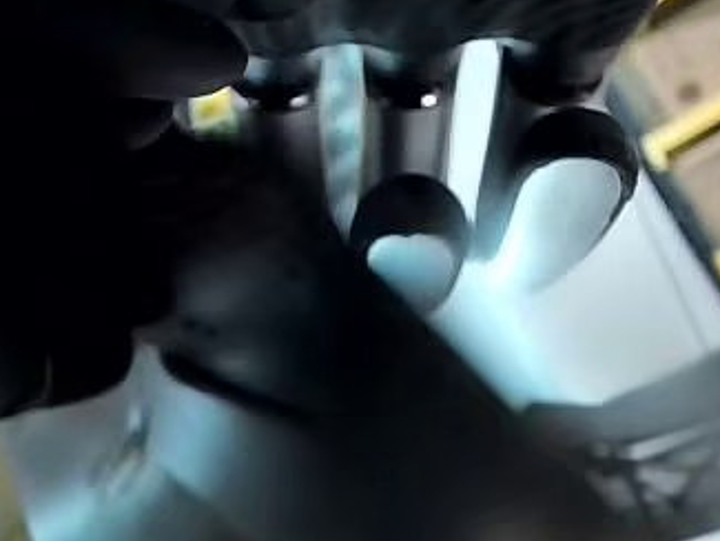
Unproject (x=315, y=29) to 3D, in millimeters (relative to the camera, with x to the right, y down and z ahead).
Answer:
(-6, -31, 89)

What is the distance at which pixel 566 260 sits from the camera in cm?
13.3

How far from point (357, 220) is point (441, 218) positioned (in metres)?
0.014

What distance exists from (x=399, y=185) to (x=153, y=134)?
0.053 meters

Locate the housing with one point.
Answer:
(342,499)

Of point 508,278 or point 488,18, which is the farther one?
point 508,278

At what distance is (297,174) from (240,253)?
0.022 meters

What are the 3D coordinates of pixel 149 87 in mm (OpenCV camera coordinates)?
(-22, -19, 68)

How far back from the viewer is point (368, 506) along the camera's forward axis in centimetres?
10.2

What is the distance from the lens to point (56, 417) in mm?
106

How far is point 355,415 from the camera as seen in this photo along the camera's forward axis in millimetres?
101

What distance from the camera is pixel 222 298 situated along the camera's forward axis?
10.1 cm

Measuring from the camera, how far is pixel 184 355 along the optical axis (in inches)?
4.01

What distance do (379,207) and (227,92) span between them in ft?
0.104

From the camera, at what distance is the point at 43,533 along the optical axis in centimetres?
10.6

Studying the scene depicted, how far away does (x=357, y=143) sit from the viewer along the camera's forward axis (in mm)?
120
